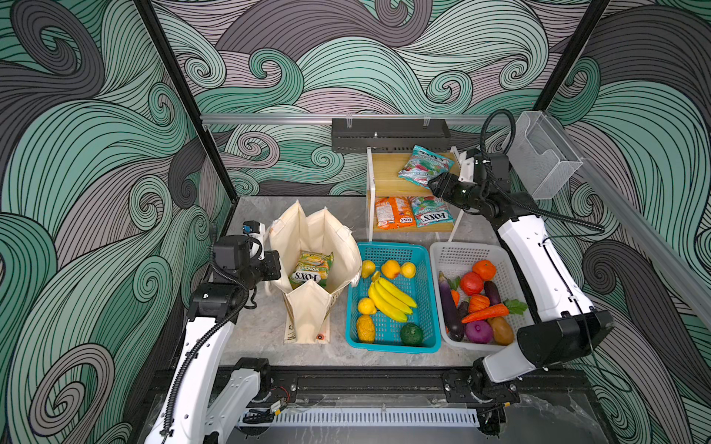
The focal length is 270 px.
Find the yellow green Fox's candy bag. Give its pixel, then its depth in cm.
(310, 265), 88.2 cm
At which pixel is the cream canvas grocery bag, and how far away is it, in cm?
(307, 309), 76.5 cm
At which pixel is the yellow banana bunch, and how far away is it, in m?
(391, 302), 0.878 m
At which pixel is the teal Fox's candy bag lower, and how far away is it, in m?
(429, 211), 0.931 m
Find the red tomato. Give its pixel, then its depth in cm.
(471, 282), 88.9 cm
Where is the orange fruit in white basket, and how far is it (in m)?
(486, 269), 0.927 m
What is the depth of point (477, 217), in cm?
117.3
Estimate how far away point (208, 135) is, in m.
1.018
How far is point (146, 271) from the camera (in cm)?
75.5
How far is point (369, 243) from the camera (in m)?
0.953
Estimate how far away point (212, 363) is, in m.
0.434
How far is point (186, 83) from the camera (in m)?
0.877
